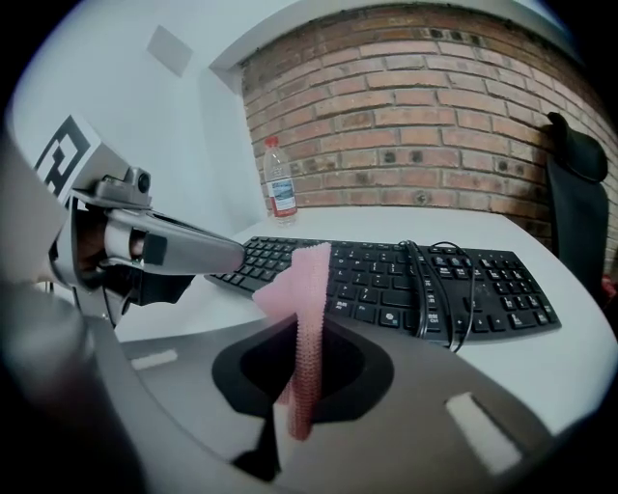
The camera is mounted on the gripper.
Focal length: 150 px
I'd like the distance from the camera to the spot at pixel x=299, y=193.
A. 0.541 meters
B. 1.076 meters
A

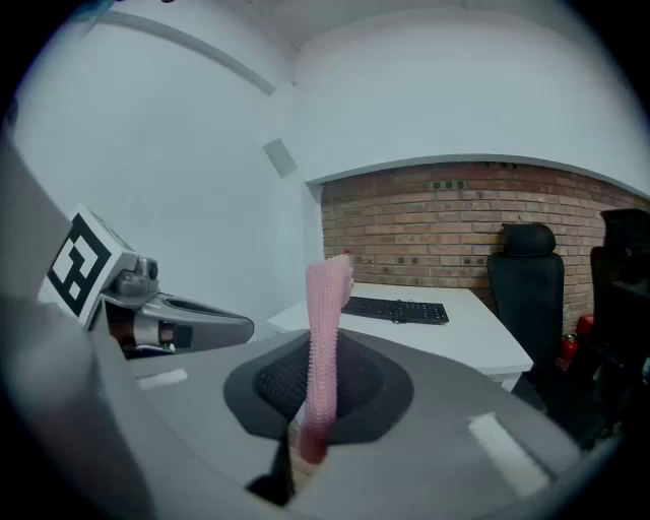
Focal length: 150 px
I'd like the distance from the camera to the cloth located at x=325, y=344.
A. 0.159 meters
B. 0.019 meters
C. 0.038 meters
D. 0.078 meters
D

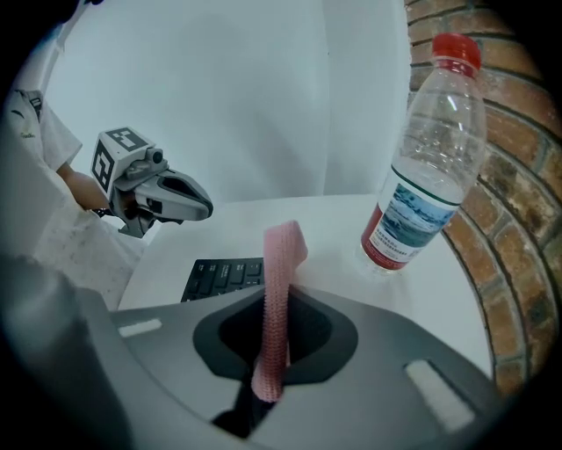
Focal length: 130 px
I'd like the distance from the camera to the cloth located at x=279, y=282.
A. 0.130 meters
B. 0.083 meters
B

